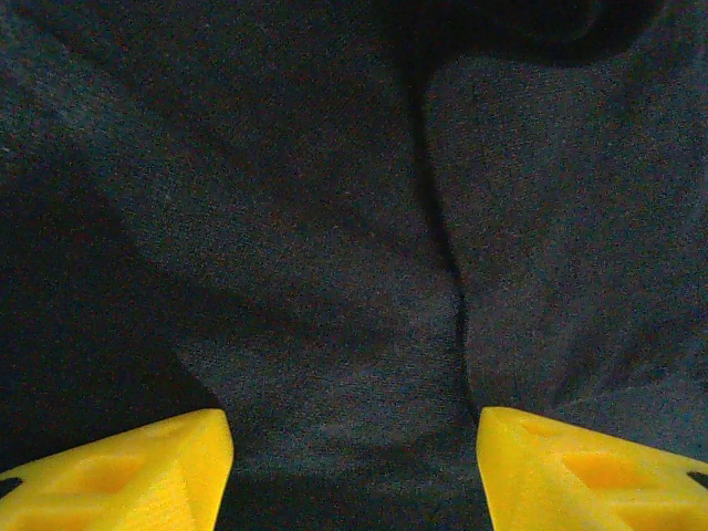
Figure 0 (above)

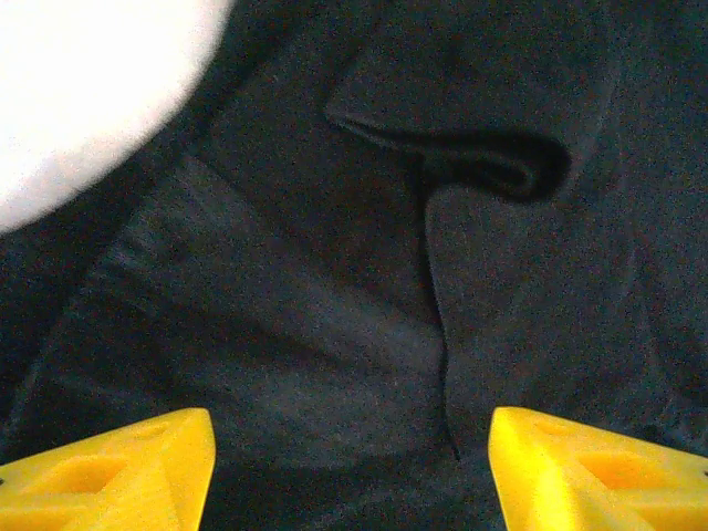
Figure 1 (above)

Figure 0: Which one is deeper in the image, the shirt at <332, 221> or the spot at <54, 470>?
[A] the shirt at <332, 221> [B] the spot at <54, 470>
[A]
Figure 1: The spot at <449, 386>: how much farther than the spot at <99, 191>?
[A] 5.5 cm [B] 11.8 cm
[A]
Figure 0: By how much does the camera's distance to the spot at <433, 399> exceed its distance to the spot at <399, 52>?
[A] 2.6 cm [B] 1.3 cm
[A]
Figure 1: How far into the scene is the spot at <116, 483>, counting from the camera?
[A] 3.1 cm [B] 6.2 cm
[B]
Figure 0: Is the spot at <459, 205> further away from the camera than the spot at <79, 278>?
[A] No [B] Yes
[B]
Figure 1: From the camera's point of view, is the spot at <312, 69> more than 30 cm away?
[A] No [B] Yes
[A]
